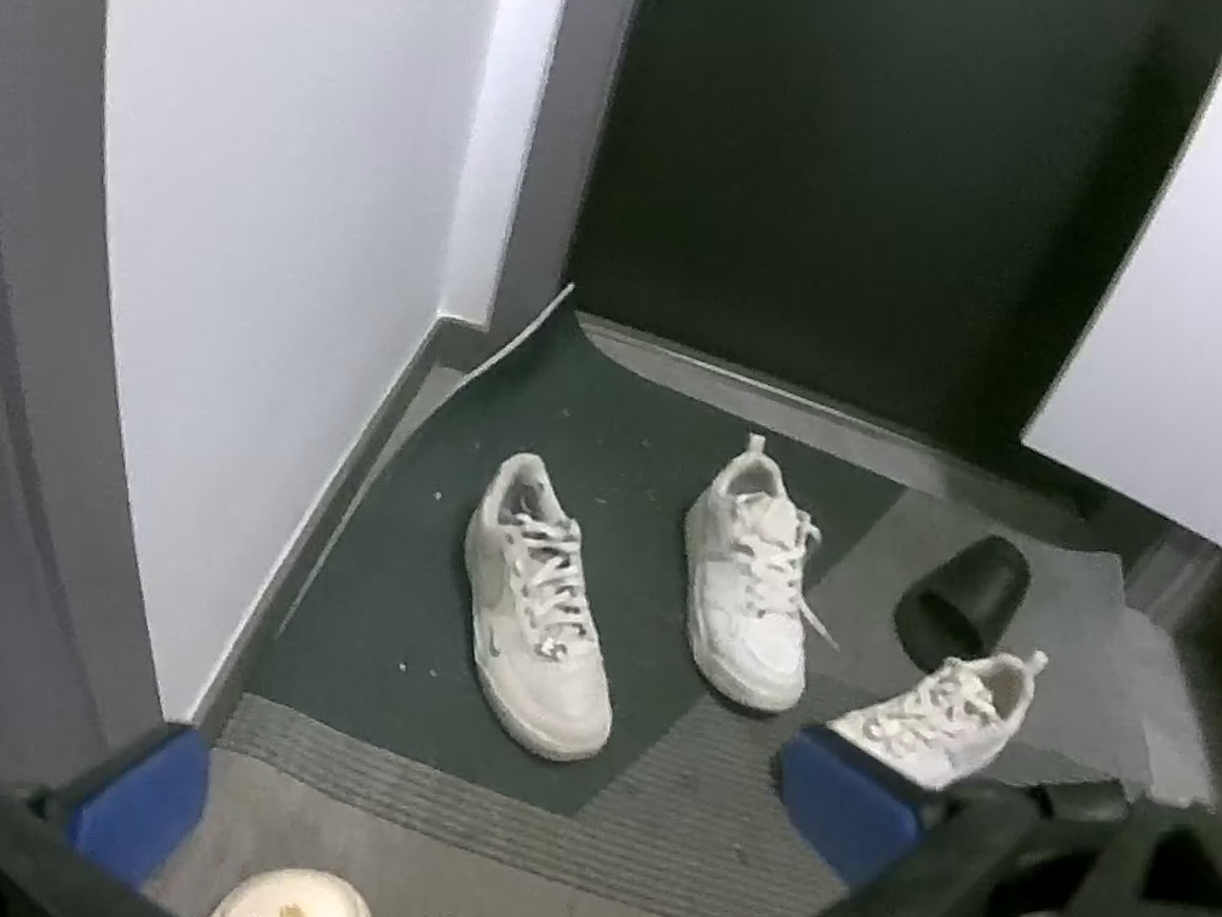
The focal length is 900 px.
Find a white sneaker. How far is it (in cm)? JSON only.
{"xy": [540, 662], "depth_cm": 72.4}
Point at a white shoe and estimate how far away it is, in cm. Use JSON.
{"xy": [950, 727], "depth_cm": 71.2}
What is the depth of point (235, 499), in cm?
58.6
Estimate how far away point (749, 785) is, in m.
0.740
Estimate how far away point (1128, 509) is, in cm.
108.2
